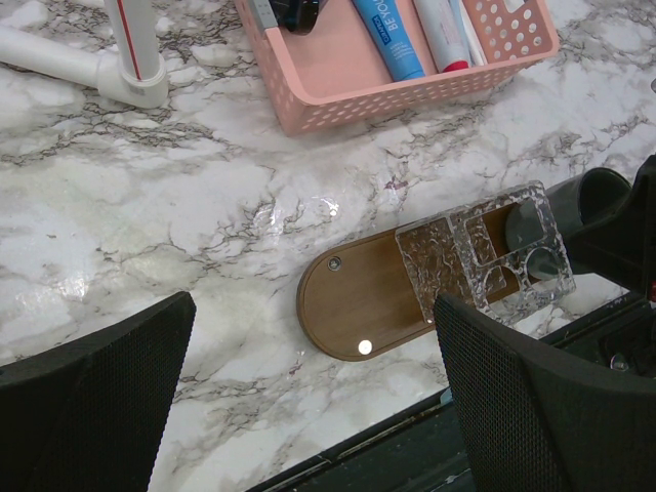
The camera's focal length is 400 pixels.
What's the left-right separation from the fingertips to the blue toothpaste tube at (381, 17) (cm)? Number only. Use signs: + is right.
6
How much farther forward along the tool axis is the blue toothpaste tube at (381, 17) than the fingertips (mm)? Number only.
357
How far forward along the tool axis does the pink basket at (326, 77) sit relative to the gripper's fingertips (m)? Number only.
0.30
